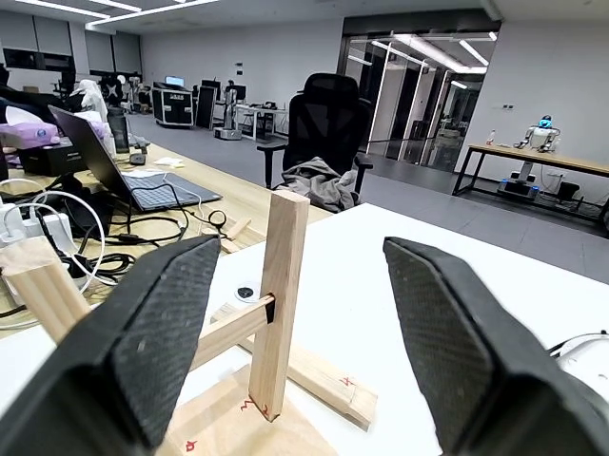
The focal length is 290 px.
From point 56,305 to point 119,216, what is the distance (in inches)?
25.14

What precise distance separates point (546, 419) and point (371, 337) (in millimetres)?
398

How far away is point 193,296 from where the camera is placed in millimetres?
80

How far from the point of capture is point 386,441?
0.295 meters

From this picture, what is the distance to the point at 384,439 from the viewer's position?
296mm

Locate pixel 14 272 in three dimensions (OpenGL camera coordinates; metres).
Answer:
(-0.127, -0.016, -0.126)

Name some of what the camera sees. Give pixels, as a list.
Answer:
- black swivel chair [329,120]
- grey floor [513,216]

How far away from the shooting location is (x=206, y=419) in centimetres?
28.6

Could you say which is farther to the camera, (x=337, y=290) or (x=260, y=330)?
(x=337, y=290)

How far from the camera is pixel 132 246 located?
1.885ft

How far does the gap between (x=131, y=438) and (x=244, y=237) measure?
0.627 meters

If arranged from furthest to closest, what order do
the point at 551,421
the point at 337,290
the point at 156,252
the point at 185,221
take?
the point at 185,221, the point at 337,290, the point at 156,252, the point at 551,421

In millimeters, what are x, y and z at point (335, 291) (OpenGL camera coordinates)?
(58, -100, -513)

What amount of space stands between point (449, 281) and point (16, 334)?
485 mm

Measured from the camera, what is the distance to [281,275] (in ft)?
0.771

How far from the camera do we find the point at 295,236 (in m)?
0.222

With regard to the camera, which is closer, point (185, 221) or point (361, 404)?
point (361, 404)

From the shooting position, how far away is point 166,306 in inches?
2.61
